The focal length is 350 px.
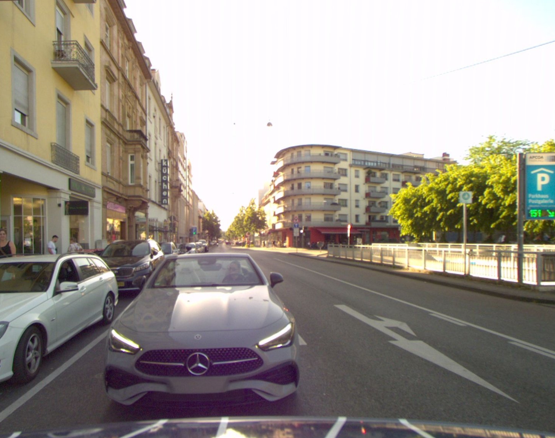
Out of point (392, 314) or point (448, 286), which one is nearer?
point (392, 314)

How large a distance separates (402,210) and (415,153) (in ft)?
175

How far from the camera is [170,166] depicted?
43537 millimetres

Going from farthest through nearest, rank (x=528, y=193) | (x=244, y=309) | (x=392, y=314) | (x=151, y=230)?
(x=151, y=230)
(x=528, y=193)
(x=392, y=314)
(x=244, y=309)

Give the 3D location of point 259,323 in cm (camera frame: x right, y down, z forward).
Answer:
(-19, 102, 332)

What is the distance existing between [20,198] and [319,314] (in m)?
12.0

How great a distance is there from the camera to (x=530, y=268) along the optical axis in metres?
10.9

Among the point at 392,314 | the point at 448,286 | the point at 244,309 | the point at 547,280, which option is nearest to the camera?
the point at 244,309

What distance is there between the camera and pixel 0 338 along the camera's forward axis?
124 inches

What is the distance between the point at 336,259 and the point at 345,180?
137ft

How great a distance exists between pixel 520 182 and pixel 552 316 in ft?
14.9

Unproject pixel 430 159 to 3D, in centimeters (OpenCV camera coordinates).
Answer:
(3094, -1215, 7962)

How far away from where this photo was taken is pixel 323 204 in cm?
6215

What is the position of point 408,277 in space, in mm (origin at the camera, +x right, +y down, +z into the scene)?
(5274, 2490, 15269)

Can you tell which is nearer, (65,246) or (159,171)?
(65,246)

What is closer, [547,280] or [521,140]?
[547,280]

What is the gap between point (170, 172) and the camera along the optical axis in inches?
1713

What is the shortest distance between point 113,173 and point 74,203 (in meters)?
7.22

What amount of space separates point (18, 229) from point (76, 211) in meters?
3.20

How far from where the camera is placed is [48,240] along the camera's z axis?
1298cm

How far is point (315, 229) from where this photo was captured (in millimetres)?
63159

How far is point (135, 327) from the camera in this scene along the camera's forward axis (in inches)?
123

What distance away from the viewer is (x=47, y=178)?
1220 cm
